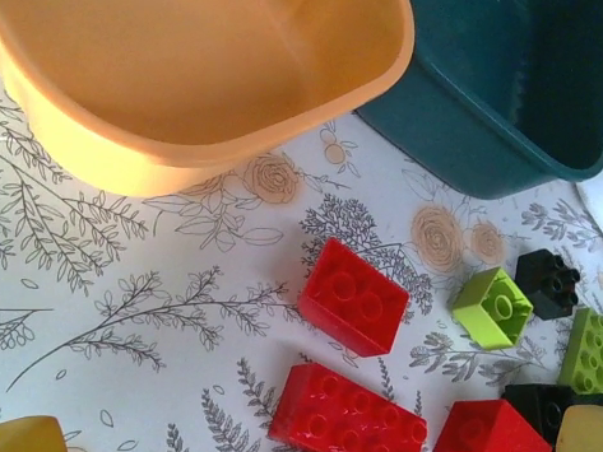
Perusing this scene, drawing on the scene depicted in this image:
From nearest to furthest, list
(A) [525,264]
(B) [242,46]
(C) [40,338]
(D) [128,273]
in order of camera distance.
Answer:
(C) [40,338]
(D) [128,273]
(B) [242,46]
(A) [525,264]

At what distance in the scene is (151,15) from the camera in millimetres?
229

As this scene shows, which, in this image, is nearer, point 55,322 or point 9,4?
point 55,322

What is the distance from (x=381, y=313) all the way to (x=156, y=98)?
135mm

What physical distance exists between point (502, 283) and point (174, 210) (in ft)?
0.584

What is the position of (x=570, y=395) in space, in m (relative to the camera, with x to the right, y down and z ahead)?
(0.146, 0.092, 0.262)

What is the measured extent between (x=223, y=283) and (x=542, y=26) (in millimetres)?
340

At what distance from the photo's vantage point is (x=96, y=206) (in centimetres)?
19.4

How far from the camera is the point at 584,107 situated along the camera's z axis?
1.009 feet

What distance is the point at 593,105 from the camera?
30.3cm

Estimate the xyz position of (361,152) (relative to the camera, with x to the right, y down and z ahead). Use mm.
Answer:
(33, -40, 275)

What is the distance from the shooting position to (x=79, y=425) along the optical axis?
0.166m

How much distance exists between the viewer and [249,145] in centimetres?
15.8

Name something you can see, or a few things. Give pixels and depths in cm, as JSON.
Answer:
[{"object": "orange container", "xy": [170, 64], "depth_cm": 22.6}]

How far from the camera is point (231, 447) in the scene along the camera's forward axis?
7.44 inches

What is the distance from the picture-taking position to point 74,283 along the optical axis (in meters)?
0.181

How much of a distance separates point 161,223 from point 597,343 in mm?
282

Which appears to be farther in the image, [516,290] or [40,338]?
[516,290]
